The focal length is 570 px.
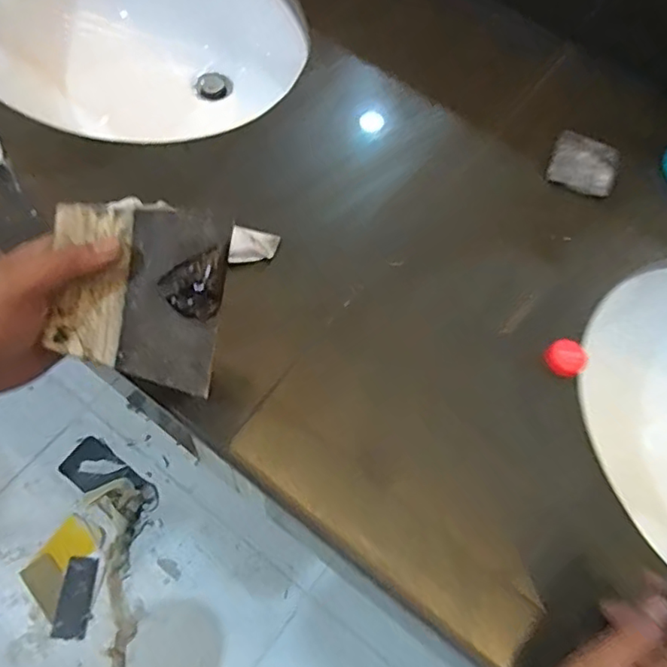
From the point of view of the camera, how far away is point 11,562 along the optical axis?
1098mm

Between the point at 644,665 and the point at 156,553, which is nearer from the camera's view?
the point at 644,665

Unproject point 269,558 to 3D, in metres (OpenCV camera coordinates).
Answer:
(-0.127, 0.446, 1.134)

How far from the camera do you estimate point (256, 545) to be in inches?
44.83

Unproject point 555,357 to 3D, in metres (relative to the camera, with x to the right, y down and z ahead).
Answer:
(0.179, 0.020, 0.463)

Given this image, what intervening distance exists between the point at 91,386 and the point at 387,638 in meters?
0.80

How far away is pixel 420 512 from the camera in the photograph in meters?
0.50

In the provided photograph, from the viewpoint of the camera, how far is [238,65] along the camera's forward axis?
81.8 cm

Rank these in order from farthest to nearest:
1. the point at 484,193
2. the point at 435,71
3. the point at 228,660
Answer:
the point at 228,660 > the point at 435,71 > the point at 484,193

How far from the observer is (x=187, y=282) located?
33.7 centimetres

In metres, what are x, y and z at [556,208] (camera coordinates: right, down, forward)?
(0.206, -0.116, 0.529)

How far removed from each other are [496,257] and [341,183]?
0.16m

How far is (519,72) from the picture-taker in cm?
61.3

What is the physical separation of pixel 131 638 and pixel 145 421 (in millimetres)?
416

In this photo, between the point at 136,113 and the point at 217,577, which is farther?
the point at 217,577

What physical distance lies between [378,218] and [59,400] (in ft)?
3.22

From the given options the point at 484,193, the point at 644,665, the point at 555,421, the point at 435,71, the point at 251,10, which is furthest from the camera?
the point at 251,10

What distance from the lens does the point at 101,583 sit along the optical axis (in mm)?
1096

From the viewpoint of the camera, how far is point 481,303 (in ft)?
1.67

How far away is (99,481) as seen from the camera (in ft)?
3.85

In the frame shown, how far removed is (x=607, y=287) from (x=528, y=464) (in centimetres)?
16.9

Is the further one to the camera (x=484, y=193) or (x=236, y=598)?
(x=236, y=598)

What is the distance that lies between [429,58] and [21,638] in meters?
1.18
